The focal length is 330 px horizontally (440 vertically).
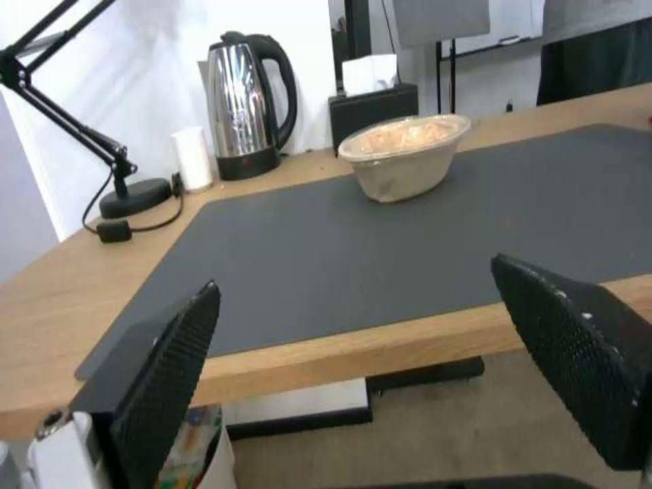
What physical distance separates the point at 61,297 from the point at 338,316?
35.2 cm

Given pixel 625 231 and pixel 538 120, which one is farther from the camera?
pixel 538 120

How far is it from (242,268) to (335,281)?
11.9 centimetres

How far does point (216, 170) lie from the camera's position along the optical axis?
820 mm

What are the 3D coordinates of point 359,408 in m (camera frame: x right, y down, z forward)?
(0.114, 0.465, 1.277)

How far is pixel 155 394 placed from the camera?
0.079 m

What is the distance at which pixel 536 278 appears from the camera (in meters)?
0.099

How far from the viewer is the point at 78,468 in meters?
0.058

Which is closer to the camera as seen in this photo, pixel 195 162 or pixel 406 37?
pixel 195 162

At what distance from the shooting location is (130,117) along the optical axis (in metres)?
0.830

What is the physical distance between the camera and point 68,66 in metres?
0.789

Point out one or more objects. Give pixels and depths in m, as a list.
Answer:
- beige bowl (405, 155): 0.424 m

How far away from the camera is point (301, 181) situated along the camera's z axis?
2.124 feet

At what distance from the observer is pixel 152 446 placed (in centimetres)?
7.8

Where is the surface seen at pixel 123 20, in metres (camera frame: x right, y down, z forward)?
(-0.484, -0.400, 0.767)

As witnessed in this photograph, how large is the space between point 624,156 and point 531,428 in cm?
92.1

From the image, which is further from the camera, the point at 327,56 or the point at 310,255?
the point at 327,56

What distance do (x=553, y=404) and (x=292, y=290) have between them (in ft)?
4.244
